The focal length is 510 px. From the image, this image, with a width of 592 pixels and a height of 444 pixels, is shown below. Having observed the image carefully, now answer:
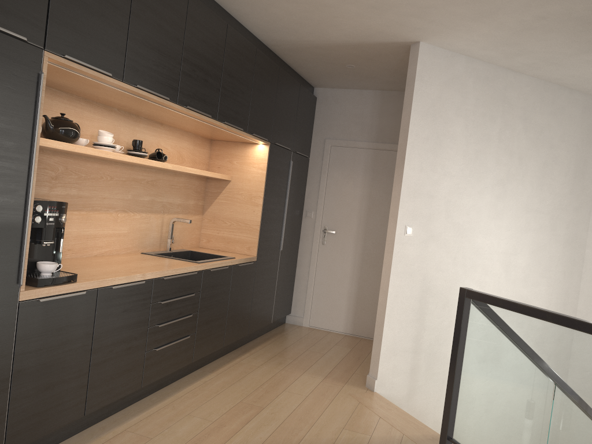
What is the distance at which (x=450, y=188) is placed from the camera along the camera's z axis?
13.5 feet

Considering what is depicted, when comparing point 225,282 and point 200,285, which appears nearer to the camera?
point 200,285

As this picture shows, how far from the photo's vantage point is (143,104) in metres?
3.23

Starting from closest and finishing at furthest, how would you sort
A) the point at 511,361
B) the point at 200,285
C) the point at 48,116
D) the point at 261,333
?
the point at 511,361 < the point at 48,116 < the point at 200,285 < the point at 261,333

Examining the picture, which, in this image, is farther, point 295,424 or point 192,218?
point 192,218

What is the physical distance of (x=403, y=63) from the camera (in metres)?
4.47

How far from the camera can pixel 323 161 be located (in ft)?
18.9

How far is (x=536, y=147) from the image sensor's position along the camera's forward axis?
4507 mm

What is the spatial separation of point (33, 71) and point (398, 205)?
263 cm

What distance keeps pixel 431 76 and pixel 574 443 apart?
2675 millimetres

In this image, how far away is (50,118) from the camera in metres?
3.01

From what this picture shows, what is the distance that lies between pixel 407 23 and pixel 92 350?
2884mm

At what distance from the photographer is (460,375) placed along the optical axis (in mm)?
3004

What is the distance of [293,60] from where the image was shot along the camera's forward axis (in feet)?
15.7

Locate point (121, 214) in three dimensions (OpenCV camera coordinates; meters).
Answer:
(-1.27, -0.05, 3.73)

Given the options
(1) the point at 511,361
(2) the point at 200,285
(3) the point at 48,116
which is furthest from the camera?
(2) the point at 200,285

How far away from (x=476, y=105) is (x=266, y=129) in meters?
1.77

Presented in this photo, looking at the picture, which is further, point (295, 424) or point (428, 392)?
point (428, 392)

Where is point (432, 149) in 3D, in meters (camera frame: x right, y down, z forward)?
(1.06, -0.57, 4.00)

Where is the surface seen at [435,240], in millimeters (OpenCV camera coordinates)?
(1111, 150, 4095)

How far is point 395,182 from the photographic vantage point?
3976mm

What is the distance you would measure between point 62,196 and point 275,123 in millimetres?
2126

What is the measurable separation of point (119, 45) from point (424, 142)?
2.34 m
